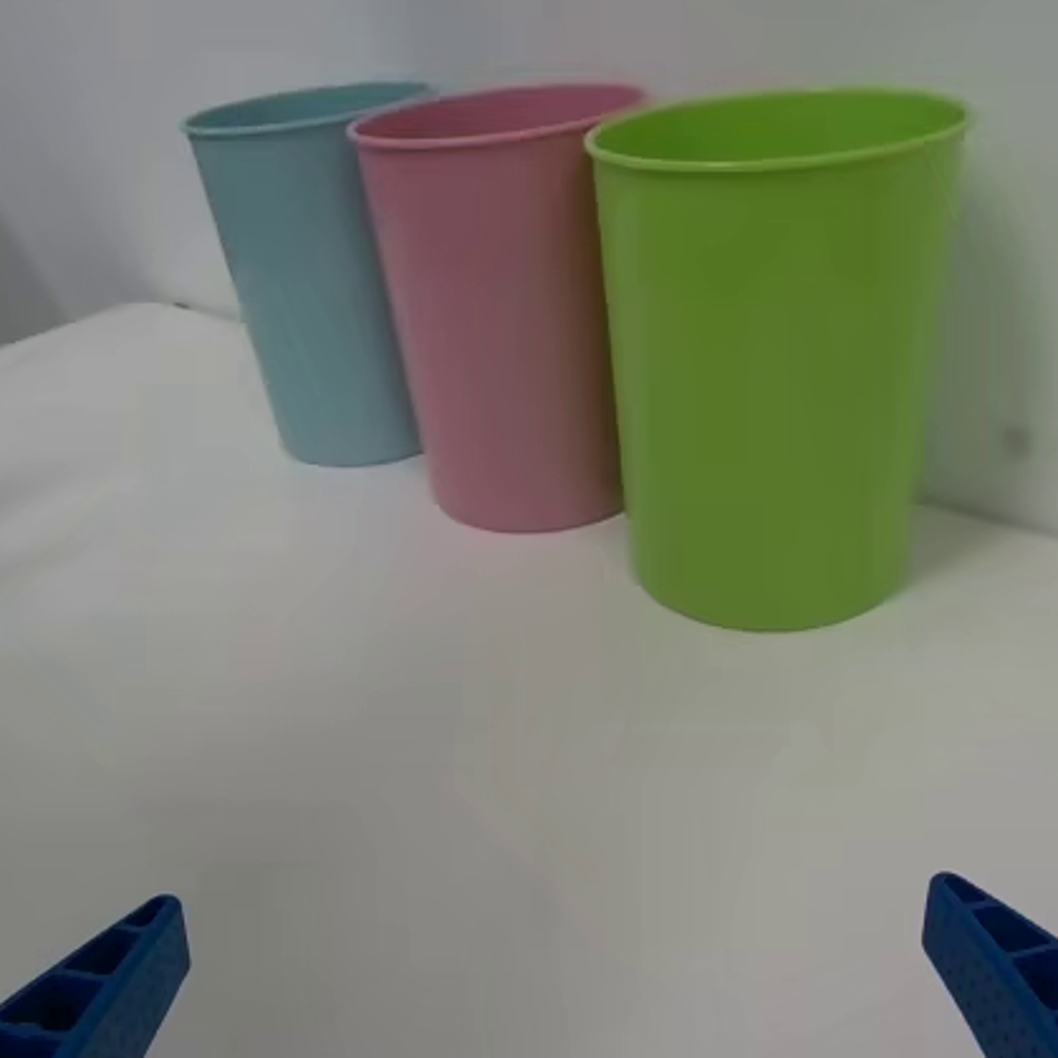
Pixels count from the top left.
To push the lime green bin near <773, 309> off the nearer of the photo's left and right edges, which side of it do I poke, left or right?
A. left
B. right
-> A
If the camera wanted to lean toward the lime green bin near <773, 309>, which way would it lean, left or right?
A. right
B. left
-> A
